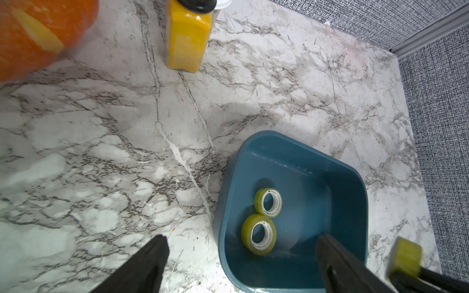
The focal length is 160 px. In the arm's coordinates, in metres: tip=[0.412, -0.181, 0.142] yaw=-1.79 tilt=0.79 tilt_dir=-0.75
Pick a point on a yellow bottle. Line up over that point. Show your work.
Yellow bottle: pixel (189, 14)
Spot straight below the gripper: (193, 209)
Offset right in the image ≈ -0.031 m
Offset up in the image ≈ 0.169 m
Image right, in the arm's axes = (cos(yaw), sin(yaw)) = (cos(-1.79), sin(-1.79)) = (-0.217, -0.976)
Image up, in the arm's axes = (-sin(yaw), cos(yaw)) = (0.976, -0.217)
Move = offset right · image right + offset up · image up = -0.031 · (-0.217, -0.976) + 0.169 · (0.976, -0.217) = (0.172, -0.006) m
New position = tip + move = (0.412, -0.181) + (0.172, -0.006) = (0.584, -0.187) m
Length of the move = √(0.172² + (-0.006)²) = 0.172 m
Lined up before the move (within 0.02 m)? 0.172 ≥ 0.02, so no
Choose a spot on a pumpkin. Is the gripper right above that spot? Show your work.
Pumpkin: pixel (66, 18)
Spot straight below the gripper: (193, 209)
Offset right in the image ≈ -0.112 m
Offset up in the image ≈ 0.138 m
Image right, in the arm's axes = (cos(yaw), sin(yaw)) = (cos(-1.79), sin(-1.79)) = (-0.217, -0.976)
Image up, in the arm's axes = (-sin(yaw), cos(yaw)) = (0.976, -0.217)
Move = offset right · image right + offset up · image up = -0.112 · (-0.217, -0.976) + 0.138 · (0.976, -0.217) = (0.159, 0.079) m
New position = tip + move = (0.412, -0.181) + (0.159, 0.079) = (0.571, -0.102) m
Length of the move = √(0.159² + 0.079²) = 0.178 m
Lined up (within 0.02 m)? 0.178 ≥ 0.02, so no
